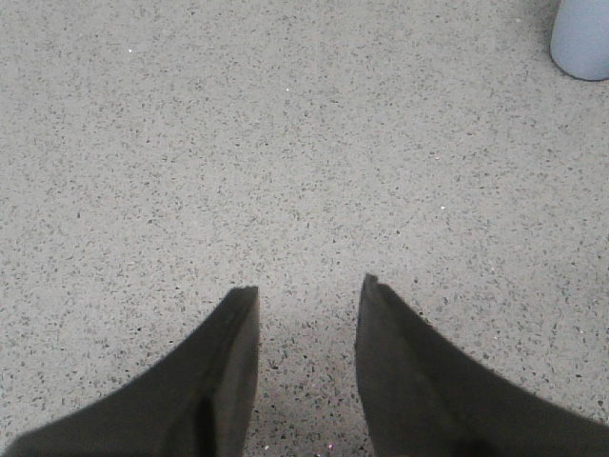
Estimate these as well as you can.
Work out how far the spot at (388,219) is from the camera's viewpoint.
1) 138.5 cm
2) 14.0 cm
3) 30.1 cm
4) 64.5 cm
3) 30.1 cm

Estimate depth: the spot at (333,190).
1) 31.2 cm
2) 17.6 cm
1) 31.2 cm

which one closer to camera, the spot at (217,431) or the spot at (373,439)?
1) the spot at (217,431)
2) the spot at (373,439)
1) the spot at (217,431)

